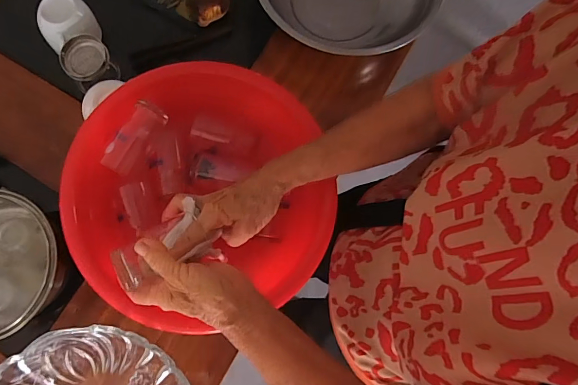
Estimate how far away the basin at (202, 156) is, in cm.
46.7
